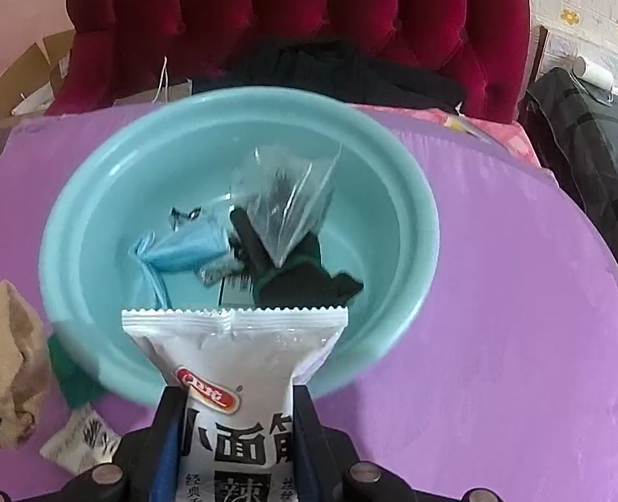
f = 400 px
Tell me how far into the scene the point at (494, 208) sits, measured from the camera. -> 14.6 in
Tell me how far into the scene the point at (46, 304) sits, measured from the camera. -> 8.1 in
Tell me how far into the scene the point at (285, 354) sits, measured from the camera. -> 4.6 in
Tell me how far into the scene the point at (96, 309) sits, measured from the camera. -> 9.5 in
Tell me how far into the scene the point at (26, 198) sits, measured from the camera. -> 14.8 in
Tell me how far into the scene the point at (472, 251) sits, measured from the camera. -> 13.4 in
